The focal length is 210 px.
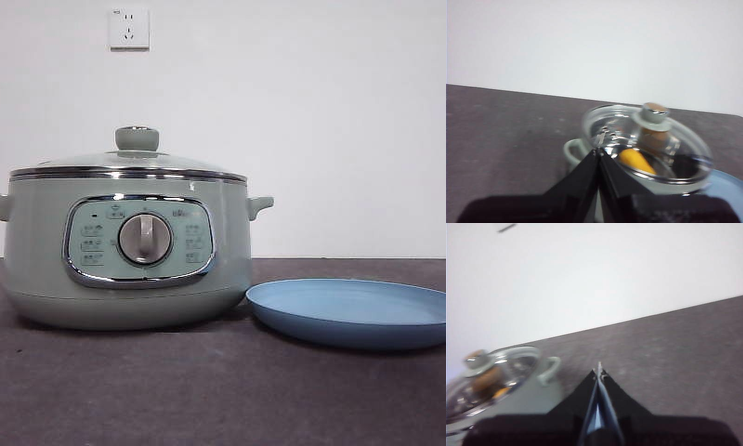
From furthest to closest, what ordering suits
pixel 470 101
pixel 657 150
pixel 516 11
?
pixel 516 11 > pixel 470 101 > pixel 657 150

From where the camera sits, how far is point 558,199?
0.056m

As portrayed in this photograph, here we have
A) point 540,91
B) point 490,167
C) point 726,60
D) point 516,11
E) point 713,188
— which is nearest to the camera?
point 490,167

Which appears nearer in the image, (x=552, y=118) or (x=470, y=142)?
(x=470, y=142)

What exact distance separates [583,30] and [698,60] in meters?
0.517

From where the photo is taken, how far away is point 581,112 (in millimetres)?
735

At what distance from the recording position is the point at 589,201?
9.5 cm

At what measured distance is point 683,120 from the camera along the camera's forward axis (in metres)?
0.868

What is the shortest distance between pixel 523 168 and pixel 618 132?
0.699ft

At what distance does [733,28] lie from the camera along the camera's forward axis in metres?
0.877

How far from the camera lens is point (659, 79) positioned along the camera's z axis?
0.920 meters

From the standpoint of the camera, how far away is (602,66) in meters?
0.838

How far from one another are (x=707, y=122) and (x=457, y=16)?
99.8 cm

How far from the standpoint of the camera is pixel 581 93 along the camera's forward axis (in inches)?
34.45

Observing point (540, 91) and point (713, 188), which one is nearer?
point (713, 188)

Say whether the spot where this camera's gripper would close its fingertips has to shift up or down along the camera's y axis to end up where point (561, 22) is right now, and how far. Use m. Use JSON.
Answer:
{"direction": "up", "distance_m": 0.336}

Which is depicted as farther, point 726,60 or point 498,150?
point 726,60

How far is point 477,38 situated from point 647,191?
78.8 cm

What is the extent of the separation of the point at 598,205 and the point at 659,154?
196 millimetres

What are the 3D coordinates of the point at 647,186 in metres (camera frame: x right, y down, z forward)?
(0.066, 0.101, 0.285)

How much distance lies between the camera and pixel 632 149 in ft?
1.433

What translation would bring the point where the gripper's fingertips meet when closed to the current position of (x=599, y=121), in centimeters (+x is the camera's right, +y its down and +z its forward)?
(0.2, -0.7, 30.0)

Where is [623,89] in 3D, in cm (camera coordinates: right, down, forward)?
(11.0, -9.6, 90.7)

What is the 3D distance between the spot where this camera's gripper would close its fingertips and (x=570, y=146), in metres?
0.220

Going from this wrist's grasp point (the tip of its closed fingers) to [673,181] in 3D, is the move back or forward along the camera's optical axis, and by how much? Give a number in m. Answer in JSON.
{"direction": "forward", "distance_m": 0.156}

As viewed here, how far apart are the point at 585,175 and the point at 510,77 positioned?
2.514 ft

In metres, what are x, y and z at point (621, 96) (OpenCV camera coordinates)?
(0.102, -0.065, 0.922)
